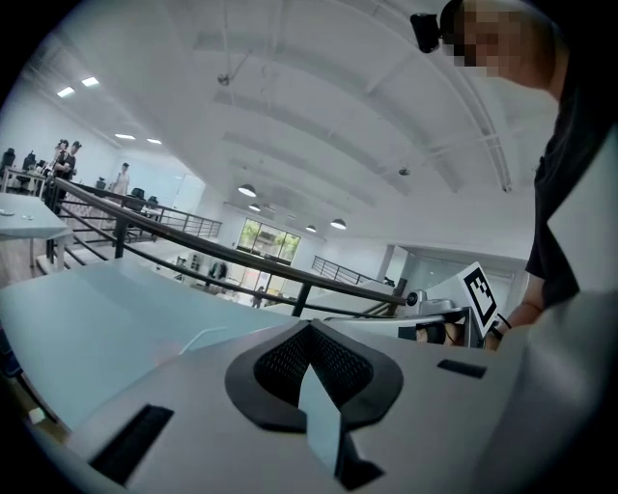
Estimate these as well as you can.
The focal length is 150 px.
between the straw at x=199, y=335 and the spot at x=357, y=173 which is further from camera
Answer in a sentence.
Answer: Of the two, the straw at x=199, y=335 and the spot at x=357, y=173, the farther is the spot at x=357, y=173.
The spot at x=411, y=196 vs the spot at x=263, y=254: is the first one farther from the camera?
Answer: no
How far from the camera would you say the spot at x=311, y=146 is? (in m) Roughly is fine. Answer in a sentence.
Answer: The z-distance from the camera to the spot at x=311, y=146 is 3.3 meters.
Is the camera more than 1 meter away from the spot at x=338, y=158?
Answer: yes
